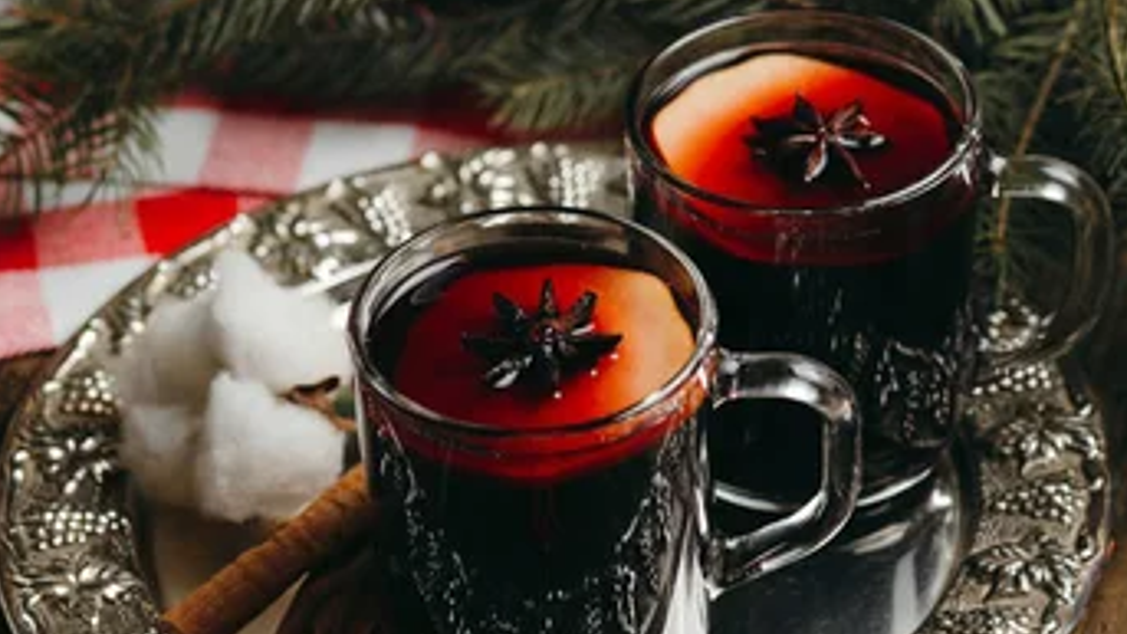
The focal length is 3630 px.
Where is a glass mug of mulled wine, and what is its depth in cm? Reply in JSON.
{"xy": [560, 474], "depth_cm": 75.1}
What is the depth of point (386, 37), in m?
0.99
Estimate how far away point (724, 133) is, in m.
0.83
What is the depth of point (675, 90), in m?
0.84
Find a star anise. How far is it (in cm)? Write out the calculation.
Pixel: (540, 343)
Endpoints: (464, 346), (619, 336)
Size in the image = √((619 − 464)² + (346 − 336)²) = 155 px
Actual size ≈ 3.2 cm
Distance from the camera = focal length × actual size ÷ size in the image = 3630 × 3.2 ÷ 155 = 74.9 cm
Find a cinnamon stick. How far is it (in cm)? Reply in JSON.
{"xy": [274, 566], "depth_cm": 81.7}
